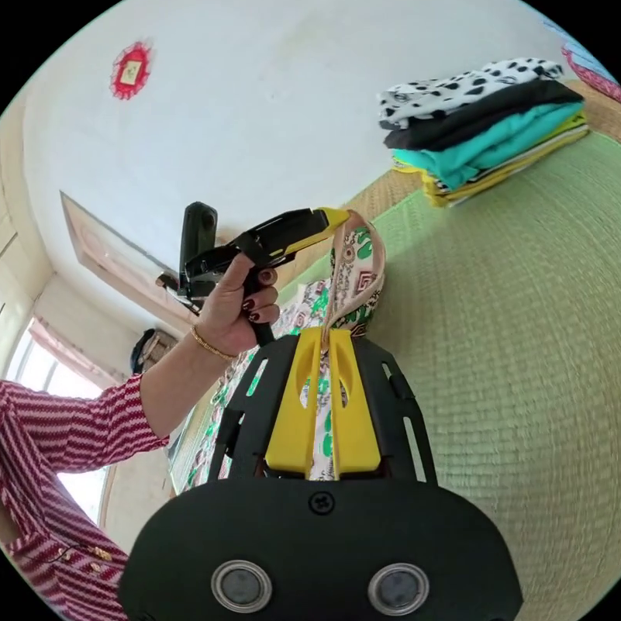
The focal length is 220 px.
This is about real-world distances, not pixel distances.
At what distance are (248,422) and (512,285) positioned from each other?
22.9cm

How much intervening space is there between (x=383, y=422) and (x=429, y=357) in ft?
0.472

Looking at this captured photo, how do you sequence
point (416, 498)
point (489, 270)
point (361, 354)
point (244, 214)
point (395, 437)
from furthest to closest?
point (244, 214)
point (489, 270)
point (361, 354)
point (395, 437)
point (416, 498)

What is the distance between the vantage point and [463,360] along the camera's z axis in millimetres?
154

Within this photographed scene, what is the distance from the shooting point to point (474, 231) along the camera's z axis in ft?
0.703

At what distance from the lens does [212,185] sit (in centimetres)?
78.7

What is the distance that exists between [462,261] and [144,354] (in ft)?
8.576

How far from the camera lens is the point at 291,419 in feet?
0.227

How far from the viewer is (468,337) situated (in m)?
0.160

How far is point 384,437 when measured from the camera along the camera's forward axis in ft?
0.199

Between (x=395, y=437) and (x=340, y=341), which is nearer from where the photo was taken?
(x=395, y=437)

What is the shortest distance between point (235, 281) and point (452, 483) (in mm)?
239

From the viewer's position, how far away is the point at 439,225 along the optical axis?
27.2 centimetres

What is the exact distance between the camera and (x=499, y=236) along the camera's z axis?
0.181 metres

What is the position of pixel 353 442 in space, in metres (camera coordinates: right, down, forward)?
(0.014, 0.042, 0.061)

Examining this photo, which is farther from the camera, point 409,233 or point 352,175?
point 352,175

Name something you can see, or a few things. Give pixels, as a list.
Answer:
- green mat (537, 329)

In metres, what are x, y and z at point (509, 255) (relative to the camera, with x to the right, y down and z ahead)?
(0.198, -0.063, 0.161)
